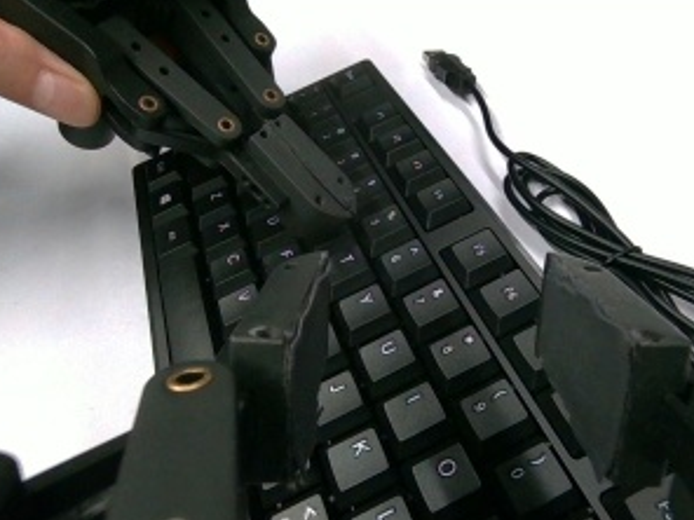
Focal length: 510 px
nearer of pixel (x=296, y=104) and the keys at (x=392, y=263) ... keys at (x=392, y=263)
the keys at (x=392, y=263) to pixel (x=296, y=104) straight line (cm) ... 11.2
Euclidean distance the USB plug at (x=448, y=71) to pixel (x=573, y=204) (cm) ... 10.2
